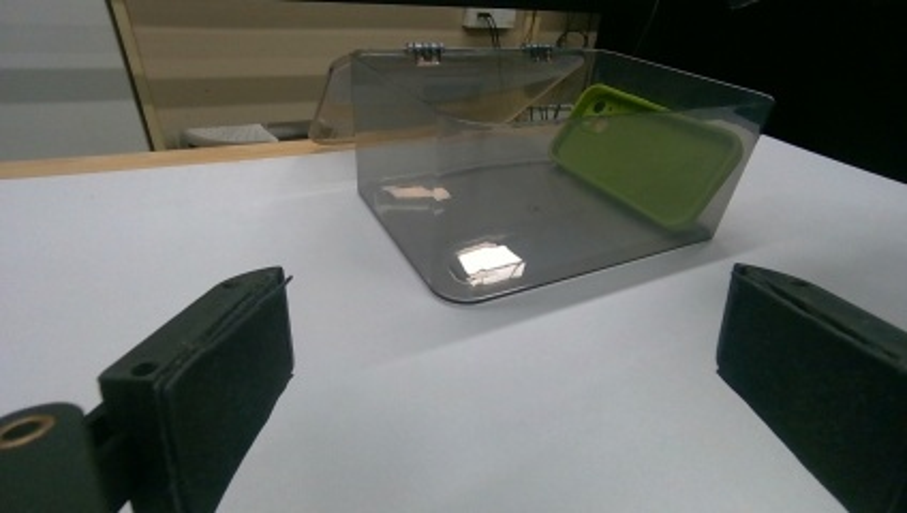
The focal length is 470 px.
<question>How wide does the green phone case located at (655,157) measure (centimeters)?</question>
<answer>5.1 cm.</answer>
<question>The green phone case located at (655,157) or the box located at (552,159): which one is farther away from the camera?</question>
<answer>The green phone case.</answer>
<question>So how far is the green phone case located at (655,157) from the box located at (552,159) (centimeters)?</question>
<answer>7.3 cm.</answer>
